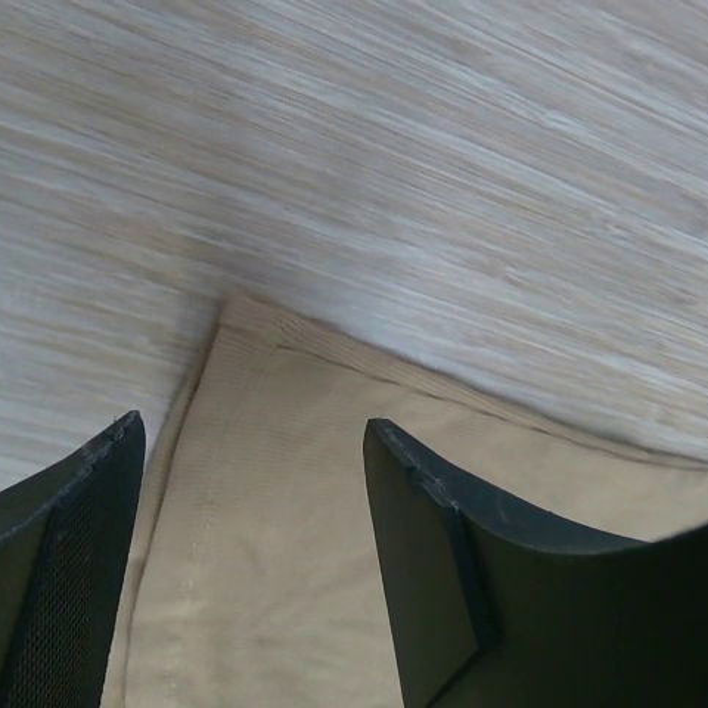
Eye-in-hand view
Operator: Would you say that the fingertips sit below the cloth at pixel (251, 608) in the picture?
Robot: No
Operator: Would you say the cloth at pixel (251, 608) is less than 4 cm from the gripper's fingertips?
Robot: No
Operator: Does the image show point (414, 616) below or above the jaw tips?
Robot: Below
